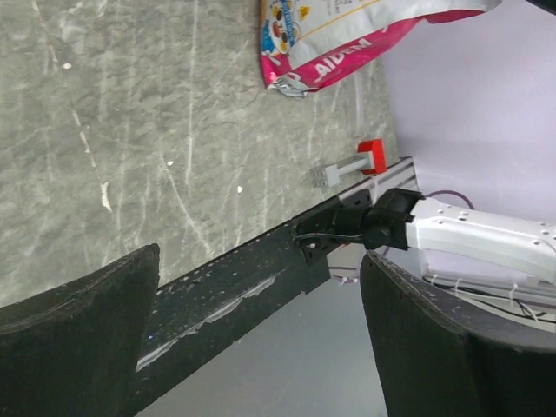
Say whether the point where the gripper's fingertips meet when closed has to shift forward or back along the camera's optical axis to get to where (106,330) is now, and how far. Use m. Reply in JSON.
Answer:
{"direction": "back", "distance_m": 0.047}

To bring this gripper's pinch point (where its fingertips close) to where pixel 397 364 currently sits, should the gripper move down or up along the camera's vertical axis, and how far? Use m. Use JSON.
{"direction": "down", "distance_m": 0.025}

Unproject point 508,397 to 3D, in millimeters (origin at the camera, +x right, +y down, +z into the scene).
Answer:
(35, 29, 57)

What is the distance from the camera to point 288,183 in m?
0.580

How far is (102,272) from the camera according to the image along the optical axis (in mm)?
110

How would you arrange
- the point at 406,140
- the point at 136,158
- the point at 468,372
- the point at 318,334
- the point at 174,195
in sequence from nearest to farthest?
the point at 468,372
the point at 136,158
the point at 174,195
the point at 318,334
the point at 406,140

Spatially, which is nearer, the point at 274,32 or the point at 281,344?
the point at 274,32

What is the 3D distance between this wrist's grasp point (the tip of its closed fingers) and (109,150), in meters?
0.314

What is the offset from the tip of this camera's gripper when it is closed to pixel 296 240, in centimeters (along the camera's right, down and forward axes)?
(3.6, 3.1, 43.6)

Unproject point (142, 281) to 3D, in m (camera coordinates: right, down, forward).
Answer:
(-0.047, 0.025, 0.128)

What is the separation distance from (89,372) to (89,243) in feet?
1.075

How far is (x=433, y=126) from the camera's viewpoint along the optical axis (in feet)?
2.526

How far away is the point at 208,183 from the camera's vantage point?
1.583 feet

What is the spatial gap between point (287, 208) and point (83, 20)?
34.9 cm

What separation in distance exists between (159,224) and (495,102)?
619mm

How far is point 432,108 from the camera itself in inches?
29.87

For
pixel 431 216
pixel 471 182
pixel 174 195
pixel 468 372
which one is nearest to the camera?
pixel 468 372

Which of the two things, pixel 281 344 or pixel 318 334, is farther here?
pixel 318 334

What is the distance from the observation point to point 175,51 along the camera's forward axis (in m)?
0.450

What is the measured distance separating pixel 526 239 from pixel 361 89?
0.398 metres

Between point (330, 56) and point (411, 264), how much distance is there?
0.538 meters

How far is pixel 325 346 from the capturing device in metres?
0.640

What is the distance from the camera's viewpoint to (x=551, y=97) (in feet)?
2.022

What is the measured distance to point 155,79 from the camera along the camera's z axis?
433 millimetres

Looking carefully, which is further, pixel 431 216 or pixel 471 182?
pixel 471 182

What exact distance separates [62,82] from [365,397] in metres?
0.719

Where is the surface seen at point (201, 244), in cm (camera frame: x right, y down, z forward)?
(-9.7, 4.6, 47.6)
